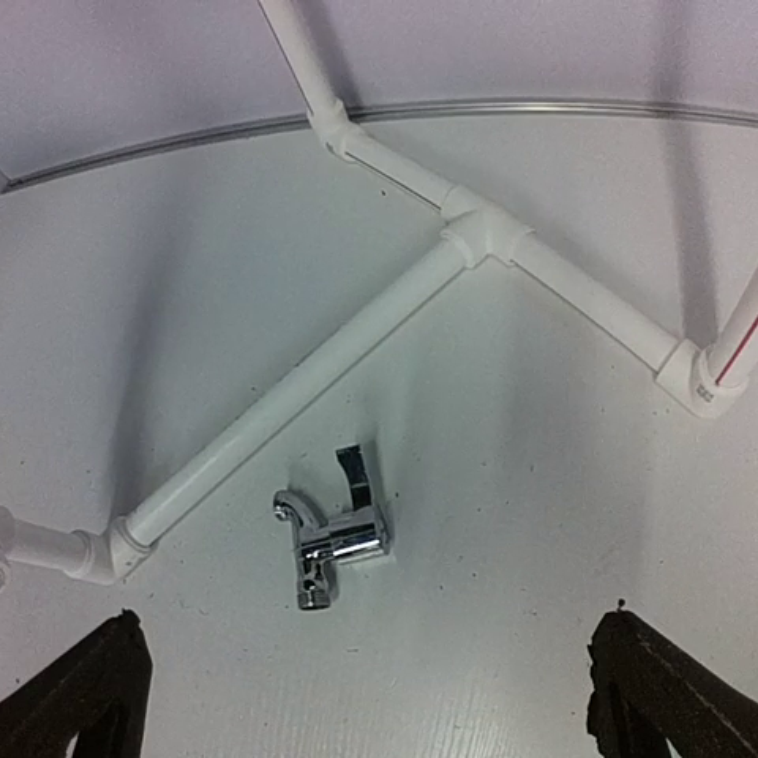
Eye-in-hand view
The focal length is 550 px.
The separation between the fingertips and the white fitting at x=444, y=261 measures 305mm.
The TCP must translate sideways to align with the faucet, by 8mm to the left.
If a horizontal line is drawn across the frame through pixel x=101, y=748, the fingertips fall above it.
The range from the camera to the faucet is 306mm.
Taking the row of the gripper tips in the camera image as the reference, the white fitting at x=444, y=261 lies above it.
